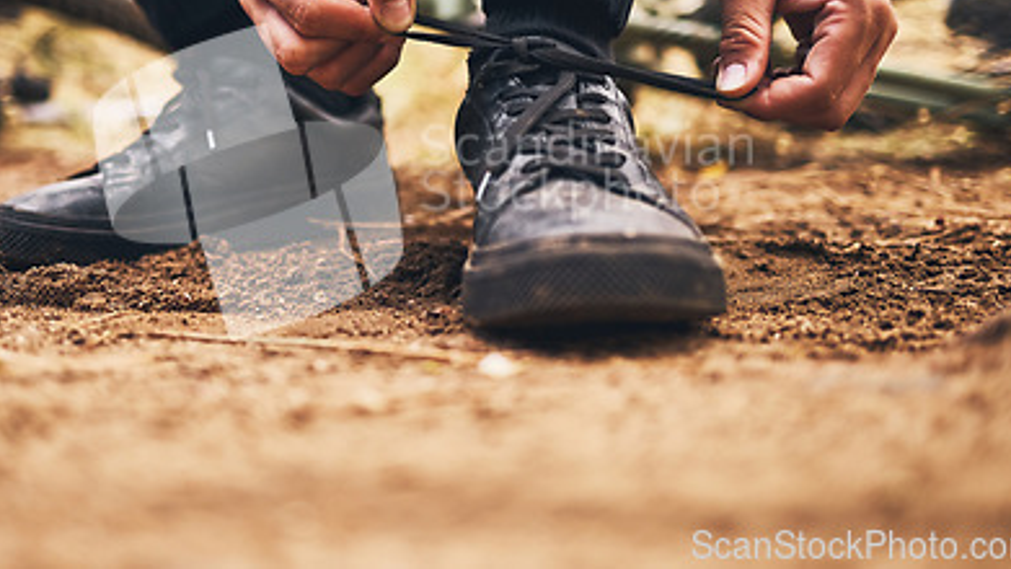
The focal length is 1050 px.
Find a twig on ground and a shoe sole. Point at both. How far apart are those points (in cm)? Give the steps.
Twig on ground: pixel (324, 345), depth ≈ 40.8 cm
Shoe sole: pixel (590, 283), depth ≈ 39.0 cm
Offset in the image plane ≈ 10.3 cm
Depth offset = 40.8 − 39.0 = 1.8 cm
Straight-line distance = √(offset in the image plane² + depth offset²) = √(10.3² + 1.8²) = 10.5 cm
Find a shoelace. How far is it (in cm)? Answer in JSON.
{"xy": [557, 58], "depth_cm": 46.4}
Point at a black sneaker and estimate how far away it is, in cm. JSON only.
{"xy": [133, 171], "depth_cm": 57.8}
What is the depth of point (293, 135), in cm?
57.9
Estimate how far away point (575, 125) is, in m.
0.46
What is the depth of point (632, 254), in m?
0.40
